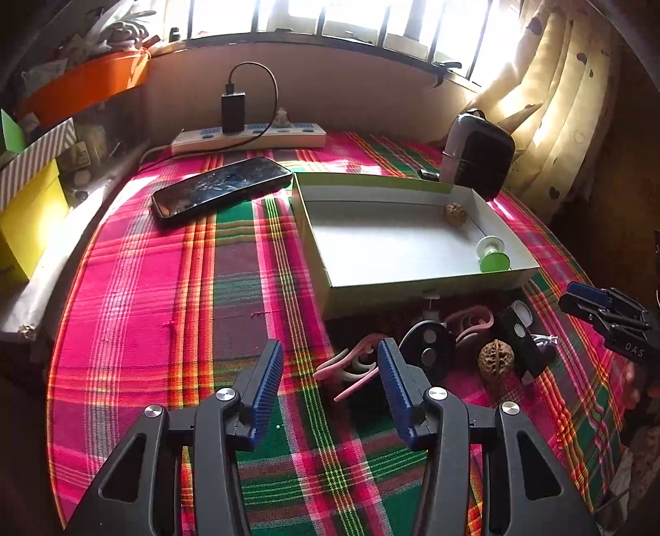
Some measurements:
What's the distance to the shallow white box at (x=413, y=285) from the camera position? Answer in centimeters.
That's 15.8 cm.

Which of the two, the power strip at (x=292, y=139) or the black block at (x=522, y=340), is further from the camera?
The power strip is farther.

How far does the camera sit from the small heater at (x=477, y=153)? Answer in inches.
That's 11.4 in.

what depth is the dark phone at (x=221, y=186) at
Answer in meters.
0.246 m, roughly.

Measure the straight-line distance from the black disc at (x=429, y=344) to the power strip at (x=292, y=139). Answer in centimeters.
I'd say 36.3 cm.

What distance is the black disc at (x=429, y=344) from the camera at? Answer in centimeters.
It's 14.2 cm away.

